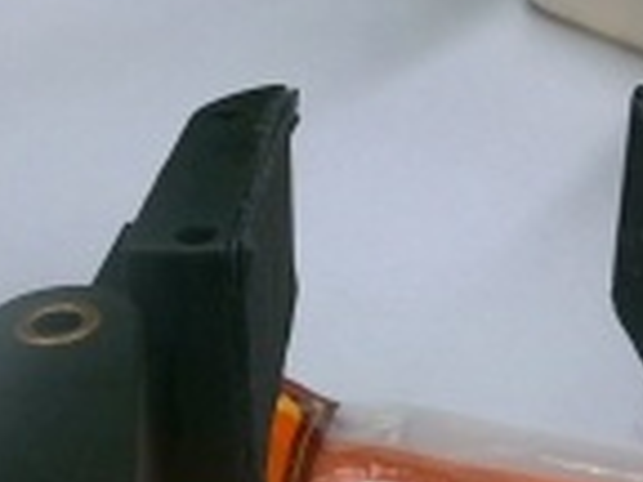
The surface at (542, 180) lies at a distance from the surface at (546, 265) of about 4.3 cm.
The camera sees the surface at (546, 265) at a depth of 32.0 cm.
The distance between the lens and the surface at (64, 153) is 35.4 cm.
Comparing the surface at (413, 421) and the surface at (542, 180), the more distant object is the surface at (542, 180).
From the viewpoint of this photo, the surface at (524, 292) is 31.1 cm away.
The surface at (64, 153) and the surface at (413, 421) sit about 16.4 cm from each other.
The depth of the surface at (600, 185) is 35.0 cm.
